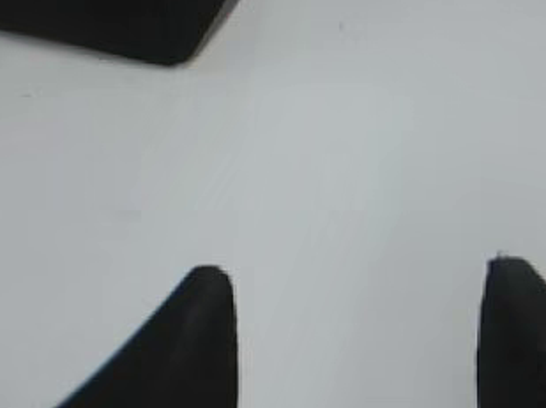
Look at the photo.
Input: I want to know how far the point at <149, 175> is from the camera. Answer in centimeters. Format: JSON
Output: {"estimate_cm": 39.4}
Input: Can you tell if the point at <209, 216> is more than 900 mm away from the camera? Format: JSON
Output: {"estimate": false}
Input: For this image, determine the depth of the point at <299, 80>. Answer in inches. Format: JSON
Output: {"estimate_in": 16.4}
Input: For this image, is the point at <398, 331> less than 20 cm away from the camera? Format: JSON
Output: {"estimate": false}
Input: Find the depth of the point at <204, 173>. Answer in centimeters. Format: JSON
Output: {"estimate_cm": 39.2}
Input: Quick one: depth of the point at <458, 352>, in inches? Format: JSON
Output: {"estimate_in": 13.4}
